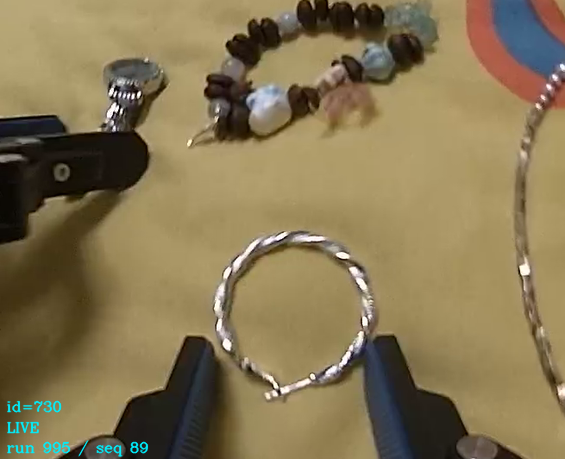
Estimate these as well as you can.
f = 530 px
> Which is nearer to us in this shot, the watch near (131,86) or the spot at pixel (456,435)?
the spot at pixel (456,435)
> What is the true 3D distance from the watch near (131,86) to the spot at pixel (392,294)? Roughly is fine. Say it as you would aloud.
twelve centimetres
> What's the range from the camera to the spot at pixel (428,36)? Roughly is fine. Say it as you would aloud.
sixteen centimetres
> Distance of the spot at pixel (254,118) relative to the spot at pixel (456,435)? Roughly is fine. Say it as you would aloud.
eleven centimetres
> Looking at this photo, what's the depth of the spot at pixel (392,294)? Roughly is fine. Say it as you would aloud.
twelve centimetres
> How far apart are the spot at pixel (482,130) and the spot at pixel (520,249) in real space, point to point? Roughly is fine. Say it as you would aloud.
four centimetres
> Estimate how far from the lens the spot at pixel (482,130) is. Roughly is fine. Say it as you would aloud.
fourteen centimetres
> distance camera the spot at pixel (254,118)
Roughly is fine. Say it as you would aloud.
sixteen centimetres
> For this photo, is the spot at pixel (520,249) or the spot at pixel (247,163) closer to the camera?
the spot at pixel (520,249)
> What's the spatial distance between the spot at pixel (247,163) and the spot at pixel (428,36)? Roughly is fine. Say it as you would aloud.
seven centimetres
